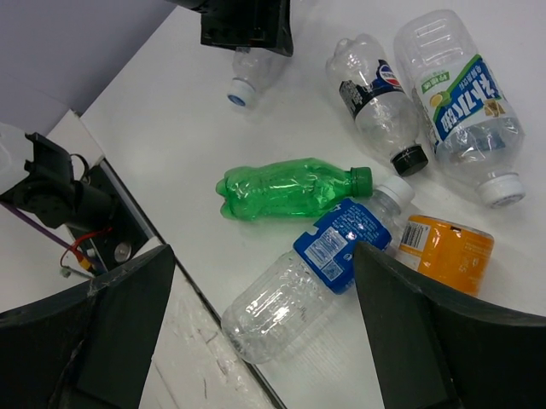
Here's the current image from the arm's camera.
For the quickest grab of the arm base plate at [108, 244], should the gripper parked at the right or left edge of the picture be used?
Left.
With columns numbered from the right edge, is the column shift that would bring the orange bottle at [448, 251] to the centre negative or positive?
Positive.
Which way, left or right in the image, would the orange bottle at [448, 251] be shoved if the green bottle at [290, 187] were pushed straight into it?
Right.
